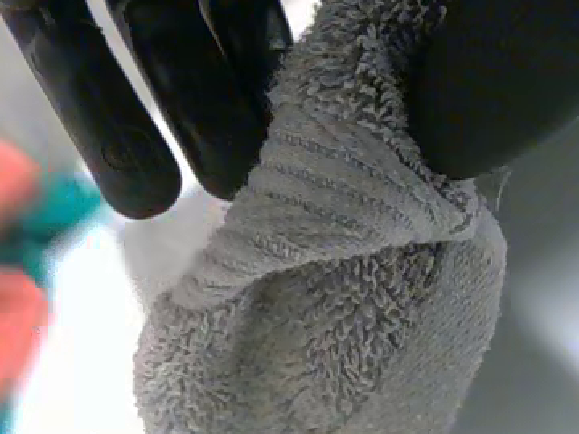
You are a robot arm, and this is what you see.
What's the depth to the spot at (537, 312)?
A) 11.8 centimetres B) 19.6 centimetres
B
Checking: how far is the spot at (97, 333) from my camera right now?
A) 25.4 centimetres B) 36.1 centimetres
B
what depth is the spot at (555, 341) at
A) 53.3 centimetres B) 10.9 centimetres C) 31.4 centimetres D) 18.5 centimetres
D
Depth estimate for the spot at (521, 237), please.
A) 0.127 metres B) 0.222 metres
B
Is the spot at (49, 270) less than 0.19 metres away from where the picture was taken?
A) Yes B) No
B
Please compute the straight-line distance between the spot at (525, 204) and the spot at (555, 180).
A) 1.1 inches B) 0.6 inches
B
